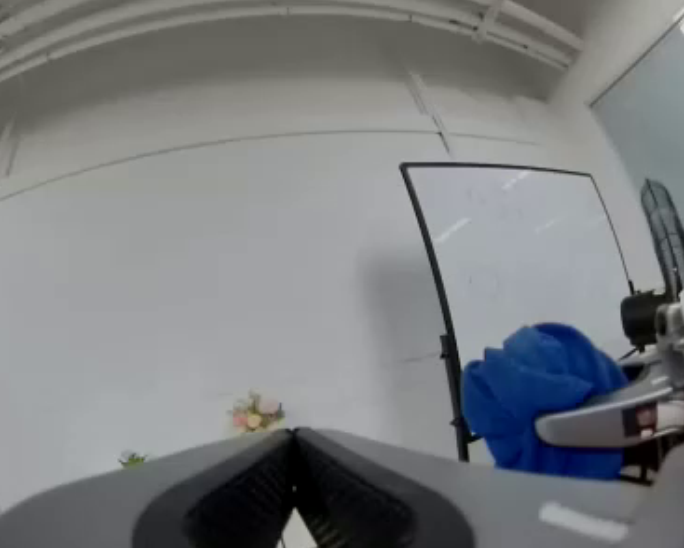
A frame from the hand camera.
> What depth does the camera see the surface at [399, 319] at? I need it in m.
1.09 meters.
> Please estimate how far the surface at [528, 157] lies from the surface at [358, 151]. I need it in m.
I'd say 1.17 meters.
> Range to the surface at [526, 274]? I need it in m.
It's 0.95 meters away.
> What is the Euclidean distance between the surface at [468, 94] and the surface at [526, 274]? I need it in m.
roughly 1.44 meters
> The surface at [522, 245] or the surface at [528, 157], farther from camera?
The farther one is the surface at [528, 157].
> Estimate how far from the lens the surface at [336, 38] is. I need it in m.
The camera is 1.63 meters from the surface at [336, 38].
